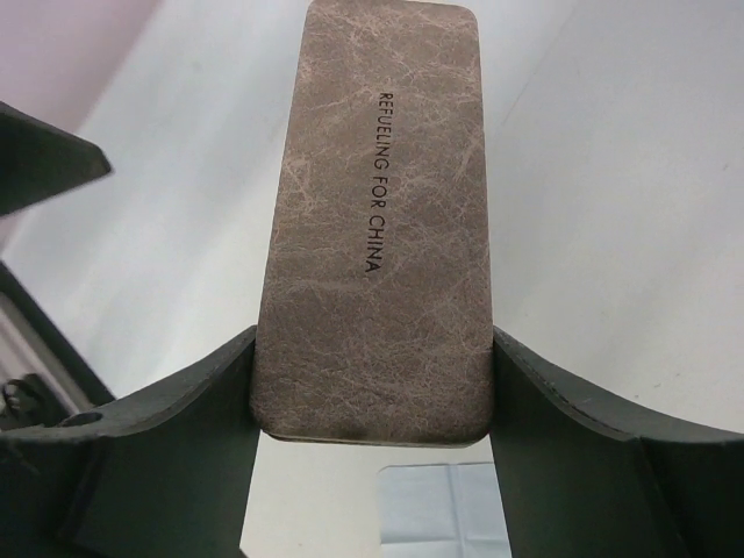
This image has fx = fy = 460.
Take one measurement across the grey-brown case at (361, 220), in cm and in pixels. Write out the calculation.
Real size ≈ 6.4 cm
Opposite edges: (274, 216), (487, 227)
Apparent size = √((487 − 274)² + (227 − 216)²) = 213 px
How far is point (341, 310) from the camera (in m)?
0.126
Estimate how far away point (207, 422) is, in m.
0.093
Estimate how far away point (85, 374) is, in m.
0.478
